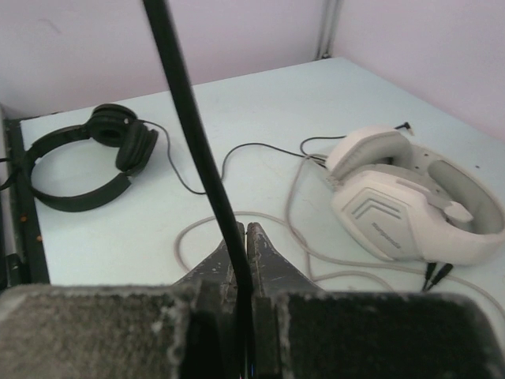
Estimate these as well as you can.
Which half of the photo, left or right, would you crop off to keep the white headphones?
Answer:
left
For the white headphones to be kept by the crop, which half of the frame should be trimmed off, left or right?
Answer:
left
